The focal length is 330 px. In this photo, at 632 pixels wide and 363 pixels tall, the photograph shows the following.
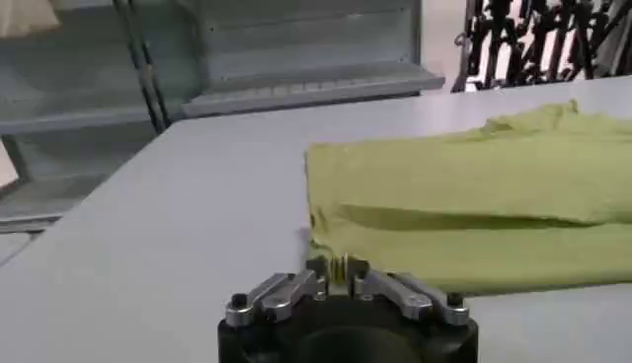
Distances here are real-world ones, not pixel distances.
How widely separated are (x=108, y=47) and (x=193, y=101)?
0.539 metres

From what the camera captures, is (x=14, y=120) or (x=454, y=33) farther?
(x=454, y=33)

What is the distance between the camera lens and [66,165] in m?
1.539

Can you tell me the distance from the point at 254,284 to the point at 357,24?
52.90 inches

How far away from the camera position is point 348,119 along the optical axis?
59.9cm

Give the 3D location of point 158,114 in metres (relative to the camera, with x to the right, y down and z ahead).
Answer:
(-0.501, -0.224, 1.025)

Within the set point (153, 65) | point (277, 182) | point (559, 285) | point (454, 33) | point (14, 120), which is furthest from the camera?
point (454, 33)

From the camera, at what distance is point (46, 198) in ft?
4.512

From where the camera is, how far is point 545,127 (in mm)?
468

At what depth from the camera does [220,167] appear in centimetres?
46.6

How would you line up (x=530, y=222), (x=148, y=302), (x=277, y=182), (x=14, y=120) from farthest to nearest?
(x=14, y=120)
(x=277, y=182)
(x=530, y=222)
(x=148, y=302)

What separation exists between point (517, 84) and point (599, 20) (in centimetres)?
55.4

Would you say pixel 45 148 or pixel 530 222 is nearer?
pixel 530 222

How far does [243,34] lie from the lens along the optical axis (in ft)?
4.426

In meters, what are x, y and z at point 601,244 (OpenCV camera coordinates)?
(0.218, 0.045, 0.248)

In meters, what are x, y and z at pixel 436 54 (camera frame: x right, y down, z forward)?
(0.526, -0.574, 1.423)

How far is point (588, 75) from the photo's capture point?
4.277ft

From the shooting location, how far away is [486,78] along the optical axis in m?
1.216

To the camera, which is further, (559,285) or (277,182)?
(277,182)

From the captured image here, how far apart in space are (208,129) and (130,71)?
1031 mm

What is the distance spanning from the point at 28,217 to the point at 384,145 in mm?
1417

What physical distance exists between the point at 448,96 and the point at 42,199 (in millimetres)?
1613

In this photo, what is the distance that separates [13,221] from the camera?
48.02 inches
